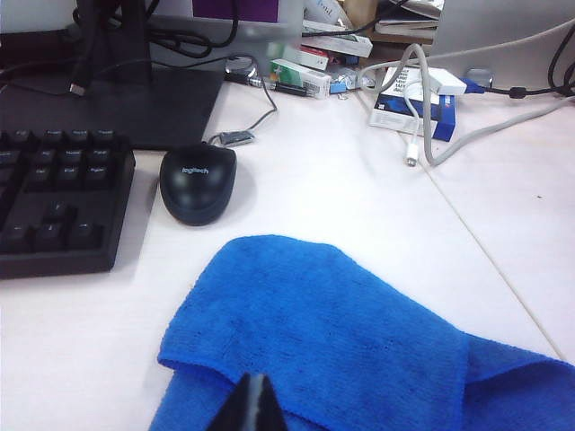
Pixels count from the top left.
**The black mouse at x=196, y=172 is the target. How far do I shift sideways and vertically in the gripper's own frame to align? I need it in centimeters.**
You'd move 7.2 cm to the left and 4.7 cm down.

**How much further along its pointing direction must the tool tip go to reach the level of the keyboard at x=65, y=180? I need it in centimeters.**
About 20.5 cm.

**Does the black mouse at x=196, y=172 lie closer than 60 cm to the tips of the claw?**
yes

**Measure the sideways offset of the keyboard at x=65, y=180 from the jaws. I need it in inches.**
6.3 in to the left, approximately.

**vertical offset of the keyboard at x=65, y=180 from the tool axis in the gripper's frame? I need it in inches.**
The up/down offset of the keyboard at x=65, y=180 from the tool axis, in the tool frame, is 1.6 in down.

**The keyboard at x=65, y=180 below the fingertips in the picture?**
No.

